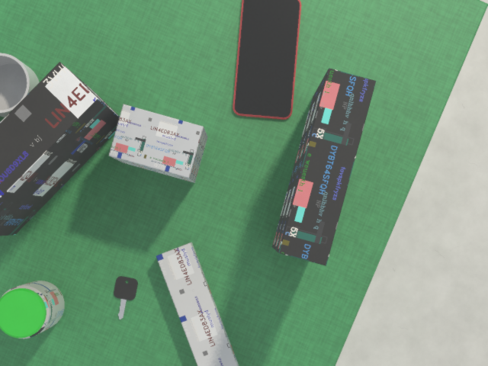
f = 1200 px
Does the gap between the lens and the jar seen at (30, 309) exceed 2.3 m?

nope

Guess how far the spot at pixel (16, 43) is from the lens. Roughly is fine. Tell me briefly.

Roughly 1.5 m.

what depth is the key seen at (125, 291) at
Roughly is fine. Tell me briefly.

Its depth is about 1.5 m.

